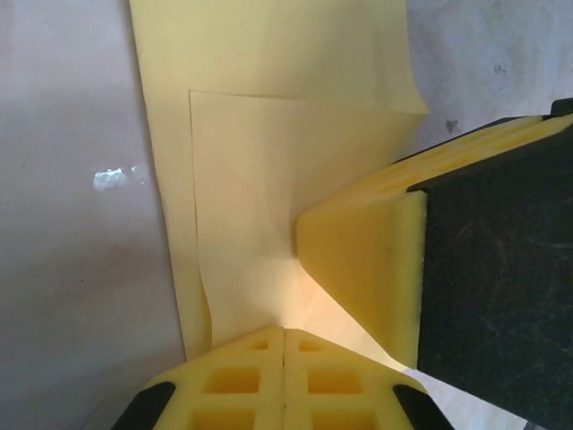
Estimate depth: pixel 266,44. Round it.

roughly 9 centimeters

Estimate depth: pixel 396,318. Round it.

roughly 7 centimeters

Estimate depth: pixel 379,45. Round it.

roughly 11 centimeters

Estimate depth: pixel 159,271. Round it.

roughly 8 centimeters

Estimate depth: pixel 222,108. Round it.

roughly 8 centimeters

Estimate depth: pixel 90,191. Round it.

roughly 7 centimeters

